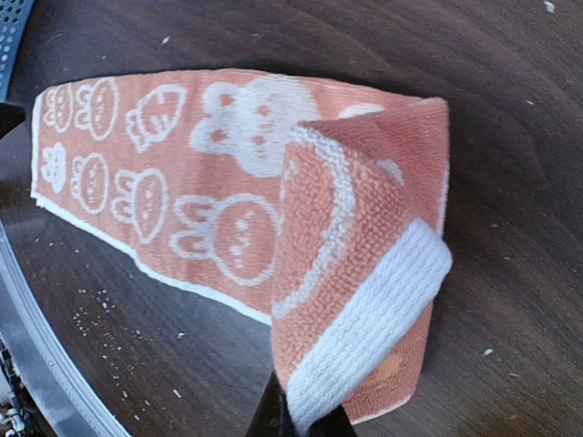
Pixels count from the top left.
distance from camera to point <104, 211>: 209 millimetres.
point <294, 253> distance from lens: 76 millimetres.
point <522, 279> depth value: 114 millimetres.
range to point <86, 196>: 215 millimetres.
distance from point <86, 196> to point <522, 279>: 298 millimetres.
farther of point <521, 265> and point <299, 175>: Point <521, 265>.
